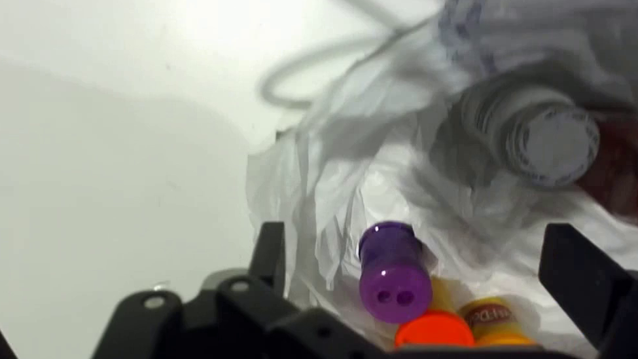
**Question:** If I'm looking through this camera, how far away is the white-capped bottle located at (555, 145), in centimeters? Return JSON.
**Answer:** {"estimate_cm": 23}

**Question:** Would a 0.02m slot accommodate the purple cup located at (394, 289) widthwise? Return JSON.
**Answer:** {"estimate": false}

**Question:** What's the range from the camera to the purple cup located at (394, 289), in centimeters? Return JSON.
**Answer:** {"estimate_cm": 29}

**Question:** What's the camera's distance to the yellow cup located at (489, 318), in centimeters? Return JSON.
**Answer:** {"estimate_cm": 34}

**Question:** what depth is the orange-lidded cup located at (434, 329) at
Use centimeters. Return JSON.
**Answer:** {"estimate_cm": 31}

